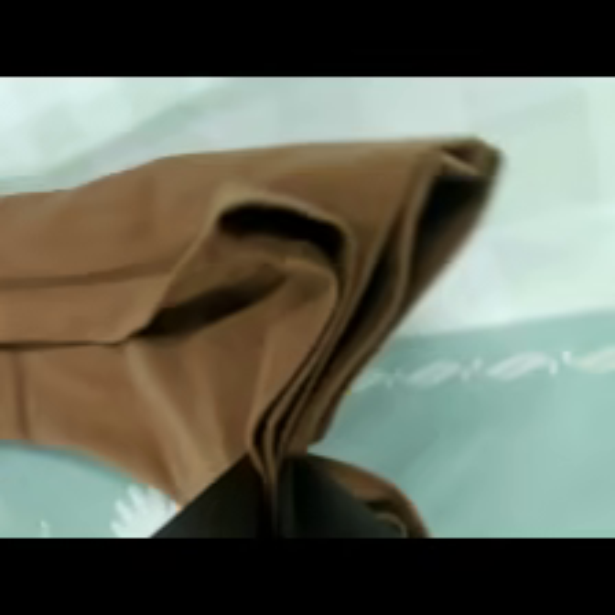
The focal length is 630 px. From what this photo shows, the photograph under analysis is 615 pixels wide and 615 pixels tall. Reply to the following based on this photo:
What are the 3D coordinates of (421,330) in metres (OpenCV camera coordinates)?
(0.069, -0.005, 0.281)

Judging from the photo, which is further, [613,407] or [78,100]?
[78,100]

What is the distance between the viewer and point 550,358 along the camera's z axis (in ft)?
0.838

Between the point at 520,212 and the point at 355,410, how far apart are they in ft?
0.396

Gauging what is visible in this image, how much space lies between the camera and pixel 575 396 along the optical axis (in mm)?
255

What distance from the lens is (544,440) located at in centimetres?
26.7

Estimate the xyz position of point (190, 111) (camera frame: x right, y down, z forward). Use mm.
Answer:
(-38, -115, 313)

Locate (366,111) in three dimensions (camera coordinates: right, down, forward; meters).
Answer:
(0.042, -0.097, 0.264)

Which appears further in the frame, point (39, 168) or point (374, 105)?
point (39, 168)

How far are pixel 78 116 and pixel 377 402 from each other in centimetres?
22.8

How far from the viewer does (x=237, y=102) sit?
29.7cm

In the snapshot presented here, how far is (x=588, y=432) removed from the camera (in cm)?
25.6

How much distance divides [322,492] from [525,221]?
14.9 cm

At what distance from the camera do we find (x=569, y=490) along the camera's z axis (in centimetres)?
26.7

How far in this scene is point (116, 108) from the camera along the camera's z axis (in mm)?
338

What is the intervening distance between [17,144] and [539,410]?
32.9cm

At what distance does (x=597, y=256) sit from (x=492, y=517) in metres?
0.125

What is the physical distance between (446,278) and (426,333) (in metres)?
0.027

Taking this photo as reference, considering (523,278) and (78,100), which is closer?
(523,278)

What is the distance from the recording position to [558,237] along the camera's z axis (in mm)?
239

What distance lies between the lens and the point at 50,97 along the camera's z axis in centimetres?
36.1
